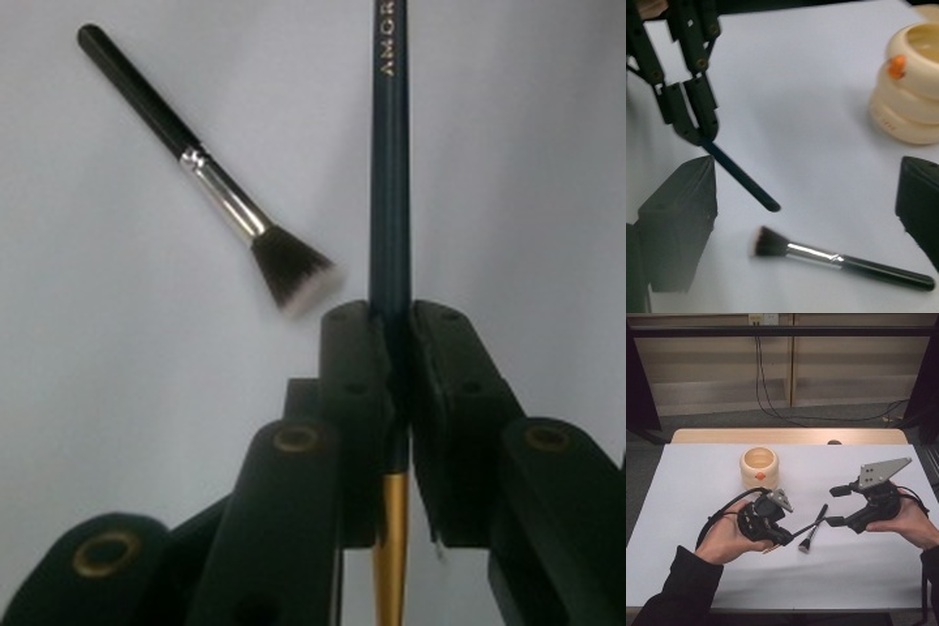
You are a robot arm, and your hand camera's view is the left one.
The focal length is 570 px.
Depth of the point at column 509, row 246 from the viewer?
About 23.0 cm.
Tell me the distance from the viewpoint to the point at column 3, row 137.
About 22.5 cm.
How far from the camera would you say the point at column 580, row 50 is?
About 26.1 cm.
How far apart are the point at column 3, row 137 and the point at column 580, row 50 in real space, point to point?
About 25.6 cm.
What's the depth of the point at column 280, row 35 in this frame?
About 24.9 cm.
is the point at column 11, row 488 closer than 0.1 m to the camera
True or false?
False.
